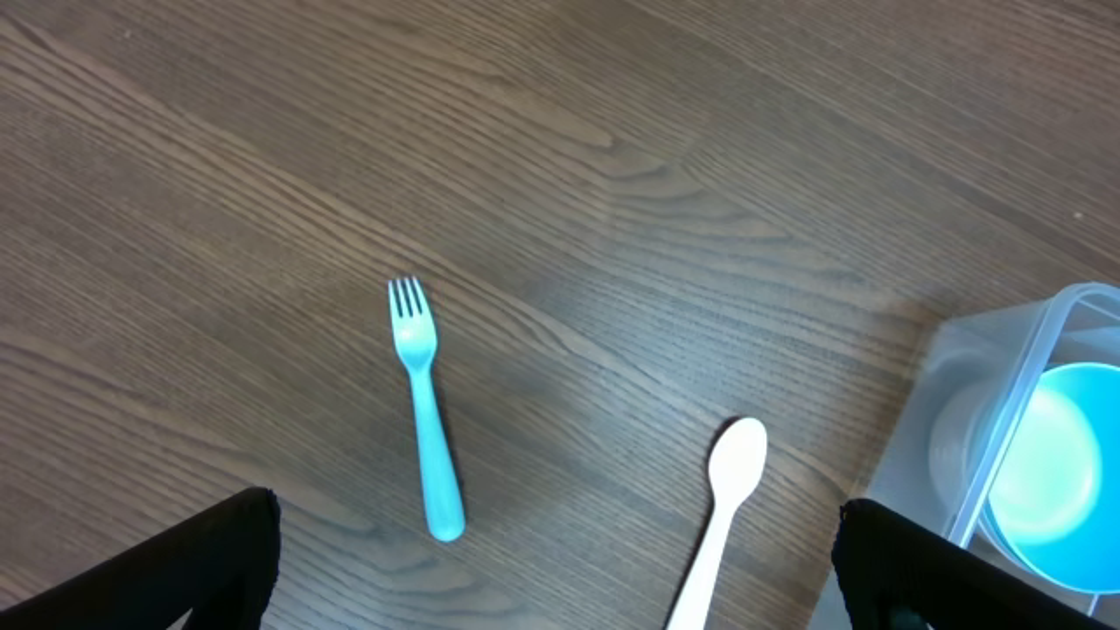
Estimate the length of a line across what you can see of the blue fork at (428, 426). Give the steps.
Physical span ~ 15.8 cm
Edge pixels: (406, 279), (446, 540)
Apparent span = sqrt((446 - 406)**2 + (540 - 279)**2) = 264 px
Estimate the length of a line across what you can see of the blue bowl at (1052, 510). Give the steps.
Physical span ~ 11.4 cm
Edge pixels: (1052, 370), (1052, 581)
Apparent span = 581 - 370 = 211 px
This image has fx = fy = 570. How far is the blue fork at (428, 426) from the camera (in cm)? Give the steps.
Depth = focal length * physical span / apparent span = 570 * 15.8 / 264 = 34.1 cm
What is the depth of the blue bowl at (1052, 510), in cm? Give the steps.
Depth = focal length * physical span / apparent span = 570 * 11.4 / 211 = 30.8 cm
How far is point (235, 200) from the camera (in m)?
0.353
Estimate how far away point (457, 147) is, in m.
0.362
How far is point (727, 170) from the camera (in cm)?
36.9
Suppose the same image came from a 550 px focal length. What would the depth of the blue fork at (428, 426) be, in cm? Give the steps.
Depth = focal length * physical span / apparent span = 550 * 15.8 / 264 = 32.9 cm
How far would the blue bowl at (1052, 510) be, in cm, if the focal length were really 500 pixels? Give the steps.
Depth = focal length * physical span / apparent span = 500 * 11.4 / 211 = 27.0 cm
